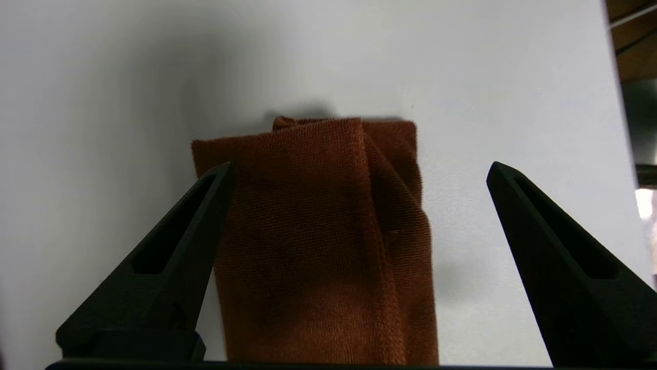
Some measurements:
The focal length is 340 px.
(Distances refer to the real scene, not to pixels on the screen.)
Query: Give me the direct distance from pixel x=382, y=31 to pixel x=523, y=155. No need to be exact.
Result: roughly 11 centimeters
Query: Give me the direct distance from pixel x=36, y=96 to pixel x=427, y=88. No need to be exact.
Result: roughly 20 centimeters
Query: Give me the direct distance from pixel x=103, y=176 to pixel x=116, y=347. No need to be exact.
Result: roughly 14 centimeters
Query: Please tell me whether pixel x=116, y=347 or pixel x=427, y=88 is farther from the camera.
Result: pixel x=427, y=88
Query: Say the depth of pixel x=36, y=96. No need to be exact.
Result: roughly 17 centimeters
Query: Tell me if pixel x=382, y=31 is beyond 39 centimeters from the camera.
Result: nope
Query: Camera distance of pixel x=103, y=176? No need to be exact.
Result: roughly 17 centimeters
